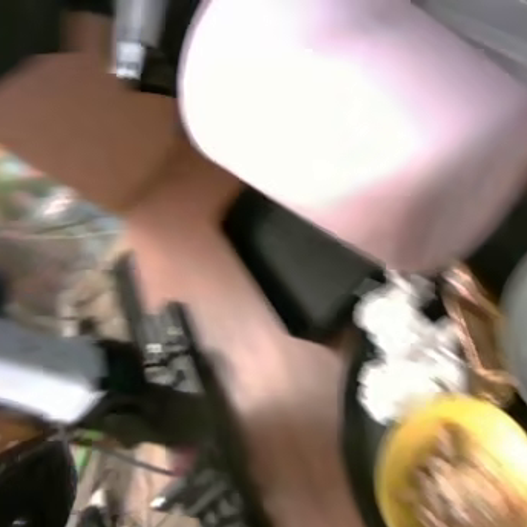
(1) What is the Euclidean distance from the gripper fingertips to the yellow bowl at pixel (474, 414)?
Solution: roughly 31.4 cm
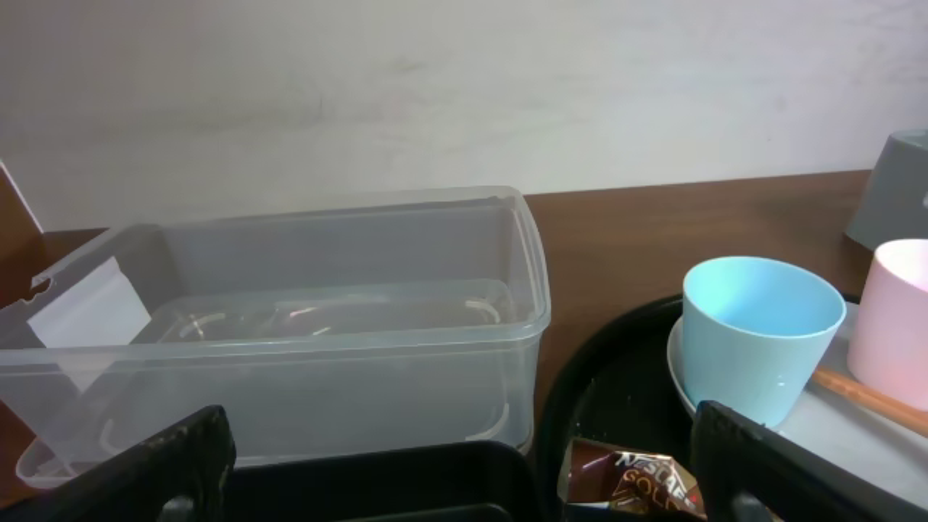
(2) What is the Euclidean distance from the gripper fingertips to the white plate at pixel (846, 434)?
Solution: roughly 29.5 cm
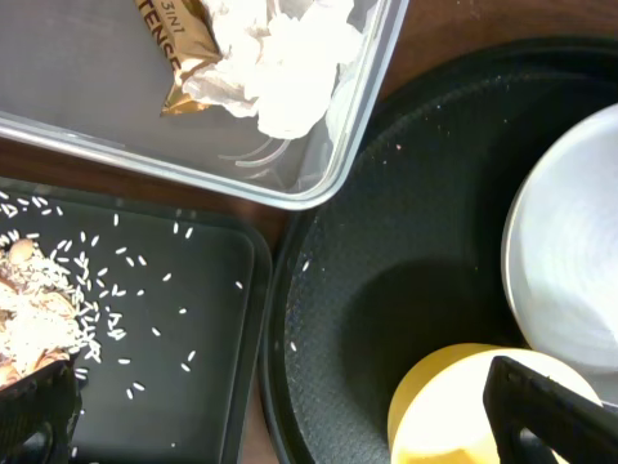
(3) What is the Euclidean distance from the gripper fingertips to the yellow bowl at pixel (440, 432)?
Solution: roughly 21.0 cm
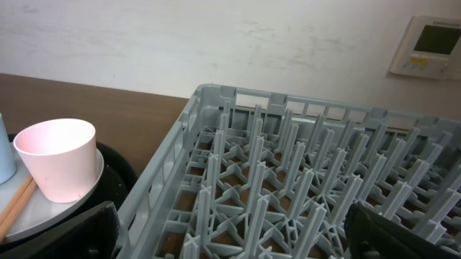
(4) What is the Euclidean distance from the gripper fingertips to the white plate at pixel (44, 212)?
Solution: roughly 28.8 cm
